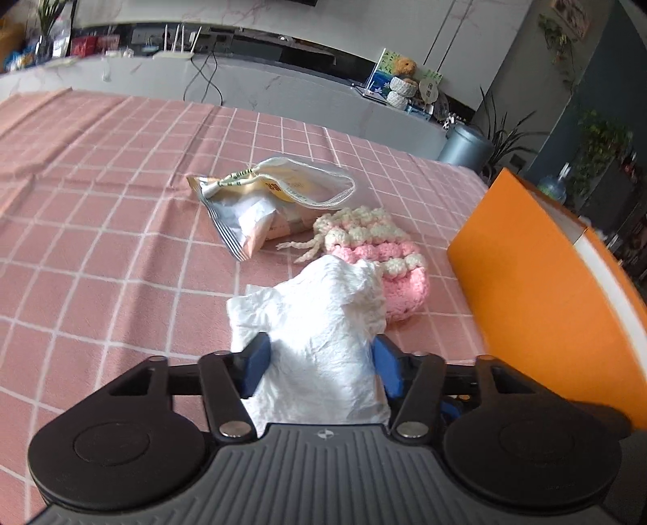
Which would the camera see as farther away: pixel 401,28 or pixel 215,295?
A) pixel 215,295
B) pixel 401,28
B)
Would you say pixel 512,44 or pixel 279,343 is farther from the camera?
A) pixel 512,44
B) pixel 279,343
A)
Please compare pixel 297,112 and pixel 342,140 and say which is nearer to the camera.
A) pixel 342,140
B) pixel 297,112
A)
Depth estimate for pixel 553,284, please.
A) 12.1cm
B) 17.7cm
C) 8.3cm
B)
